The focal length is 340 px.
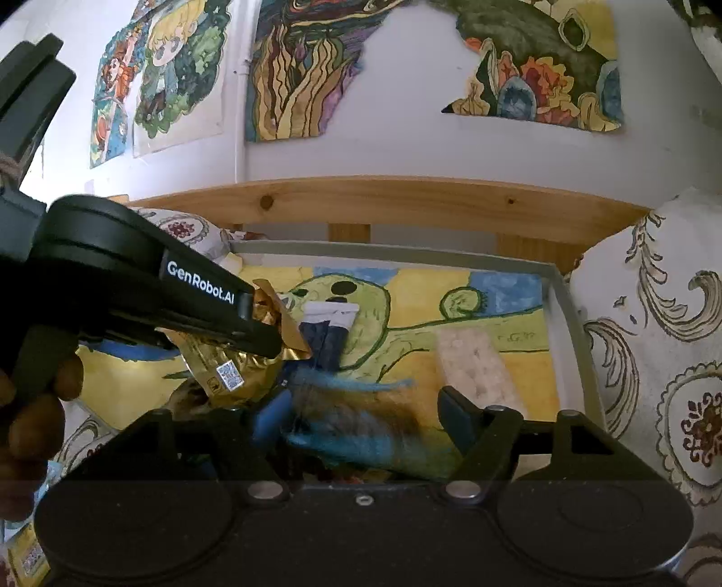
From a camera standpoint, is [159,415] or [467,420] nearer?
[159,415]

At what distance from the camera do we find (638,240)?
0.643 ft

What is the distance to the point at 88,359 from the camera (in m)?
0.20

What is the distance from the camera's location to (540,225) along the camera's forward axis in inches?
11.96

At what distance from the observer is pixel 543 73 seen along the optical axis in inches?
11.64

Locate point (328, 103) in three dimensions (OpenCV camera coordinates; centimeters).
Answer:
(-5.0, -28.2, 39.3)

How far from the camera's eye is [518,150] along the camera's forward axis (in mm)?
344

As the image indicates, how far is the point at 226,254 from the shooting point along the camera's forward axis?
366 mm

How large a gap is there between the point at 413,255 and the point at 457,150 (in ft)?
0.56

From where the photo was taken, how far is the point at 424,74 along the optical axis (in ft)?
1.13

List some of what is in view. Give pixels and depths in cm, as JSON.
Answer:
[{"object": "tray", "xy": [564, 316], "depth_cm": 21.5}]

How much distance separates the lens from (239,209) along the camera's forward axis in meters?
0.41

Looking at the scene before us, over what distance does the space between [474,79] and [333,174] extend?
22.8cm

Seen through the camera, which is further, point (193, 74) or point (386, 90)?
point (193, 74)

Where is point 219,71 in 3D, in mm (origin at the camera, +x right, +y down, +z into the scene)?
(-242, -398, 415)

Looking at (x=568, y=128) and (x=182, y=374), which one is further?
(x=568, y=128)
